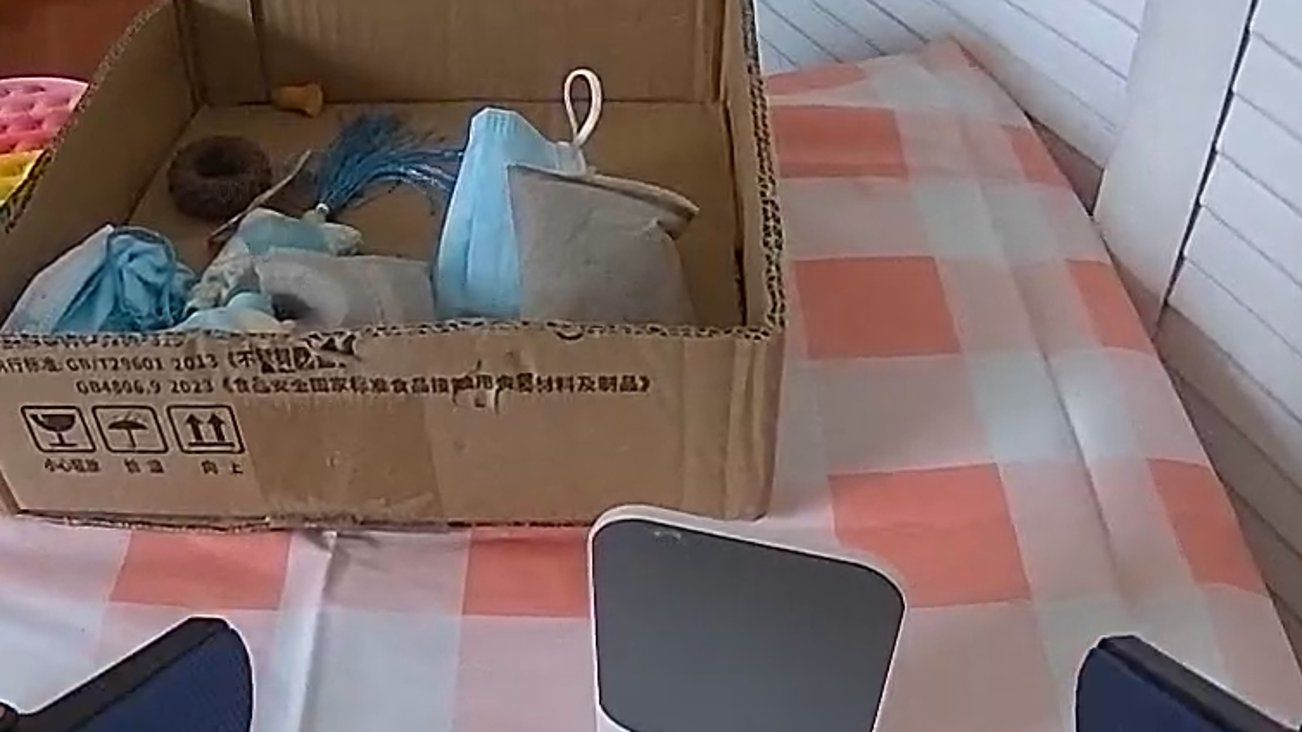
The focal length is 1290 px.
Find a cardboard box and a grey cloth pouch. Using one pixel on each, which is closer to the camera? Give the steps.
Cardboard box: at (344, 423), depth ≈ 35.7 cm
Grey cloth pouch: at (593, 237), depth ≈ 42.2 cm
Comparison: 35.7 < 42.2
Closer: cardboard box
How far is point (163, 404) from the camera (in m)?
0.351
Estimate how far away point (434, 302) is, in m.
0.414
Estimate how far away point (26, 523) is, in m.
0.386
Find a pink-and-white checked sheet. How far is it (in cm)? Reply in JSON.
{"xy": [986, 432], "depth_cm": 42.4}
